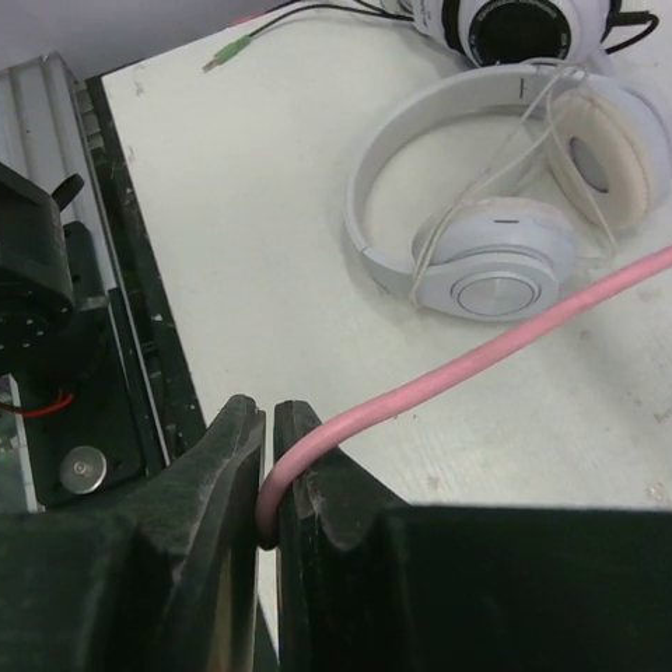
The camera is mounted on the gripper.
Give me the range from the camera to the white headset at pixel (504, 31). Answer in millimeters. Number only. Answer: 400
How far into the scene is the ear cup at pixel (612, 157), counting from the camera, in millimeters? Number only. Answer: 343
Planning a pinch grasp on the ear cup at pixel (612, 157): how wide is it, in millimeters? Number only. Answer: 68
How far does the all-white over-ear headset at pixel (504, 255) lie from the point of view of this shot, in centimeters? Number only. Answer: 32.1
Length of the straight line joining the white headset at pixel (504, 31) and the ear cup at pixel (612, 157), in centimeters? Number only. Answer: 12.2
